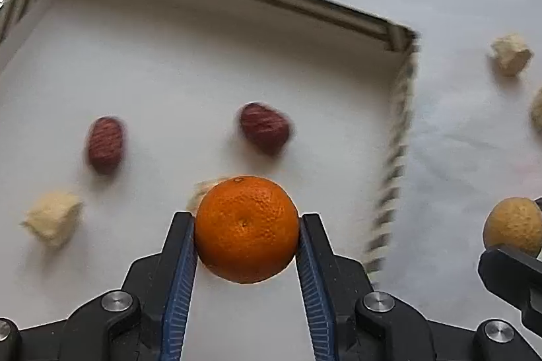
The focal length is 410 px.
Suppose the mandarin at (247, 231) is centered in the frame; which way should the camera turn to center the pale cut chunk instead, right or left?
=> left
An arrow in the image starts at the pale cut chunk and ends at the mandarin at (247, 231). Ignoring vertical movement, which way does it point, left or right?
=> right
